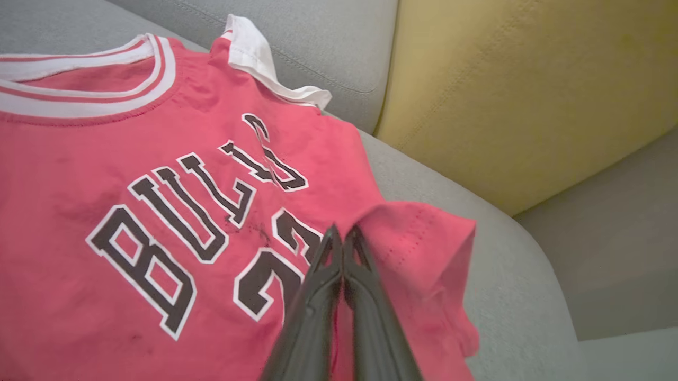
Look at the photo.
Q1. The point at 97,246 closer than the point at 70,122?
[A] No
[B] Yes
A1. [B] Yes

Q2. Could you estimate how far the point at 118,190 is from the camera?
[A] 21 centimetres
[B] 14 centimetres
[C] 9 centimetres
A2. [B] 14 centimetres

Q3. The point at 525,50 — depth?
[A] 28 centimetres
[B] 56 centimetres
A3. [A] 28 centimetres

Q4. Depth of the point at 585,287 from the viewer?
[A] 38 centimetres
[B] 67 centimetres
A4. [A] 38 centimetres

